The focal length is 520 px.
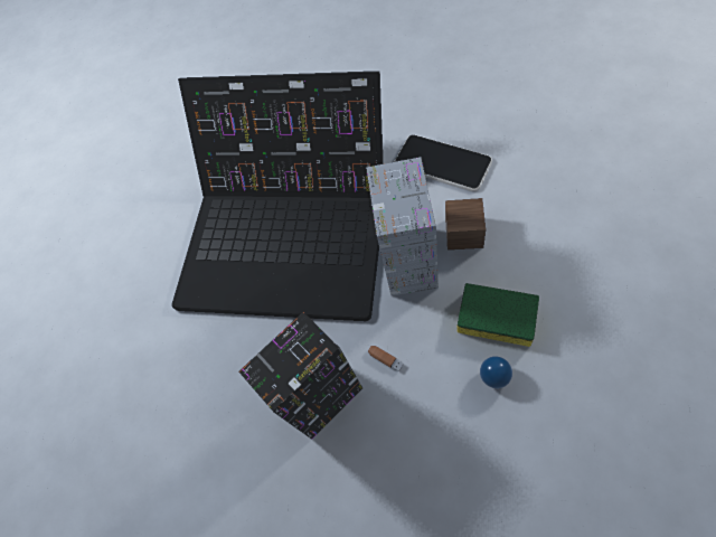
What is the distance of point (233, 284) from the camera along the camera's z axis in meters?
0.781

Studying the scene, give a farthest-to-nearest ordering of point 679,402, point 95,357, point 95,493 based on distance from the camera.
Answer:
point 95,357
point 95,493
point 679,402

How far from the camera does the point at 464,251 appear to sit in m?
0.761

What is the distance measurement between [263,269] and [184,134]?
346mm

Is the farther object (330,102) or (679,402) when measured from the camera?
(330,102)

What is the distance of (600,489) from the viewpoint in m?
0.598

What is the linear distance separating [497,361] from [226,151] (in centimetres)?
51.3

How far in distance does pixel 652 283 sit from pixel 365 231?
400mm

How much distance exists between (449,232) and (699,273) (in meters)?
0.334

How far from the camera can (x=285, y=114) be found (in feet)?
2.539

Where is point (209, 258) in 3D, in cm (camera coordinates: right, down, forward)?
(-22.9, -1.5, 80.7)

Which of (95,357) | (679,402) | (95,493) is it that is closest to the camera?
(679,402)

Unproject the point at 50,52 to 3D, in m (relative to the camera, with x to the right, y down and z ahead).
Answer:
(-0.663, -0.467, 1.129)

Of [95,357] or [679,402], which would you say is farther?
[95,357]

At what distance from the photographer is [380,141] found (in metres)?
0.768

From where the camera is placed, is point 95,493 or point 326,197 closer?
point 95,493

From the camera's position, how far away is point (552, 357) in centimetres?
67.3

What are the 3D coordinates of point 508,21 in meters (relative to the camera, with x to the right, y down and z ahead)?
(0.276, -0.453, 0.960)

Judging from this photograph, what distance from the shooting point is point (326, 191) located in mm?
823

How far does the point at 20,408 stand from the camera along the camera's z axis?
0.754m

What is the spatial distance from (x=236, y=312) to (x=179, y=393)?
0.135 meters

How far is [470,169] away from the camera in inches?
32.06

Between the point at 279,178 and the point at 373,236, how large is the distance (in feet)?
0.592
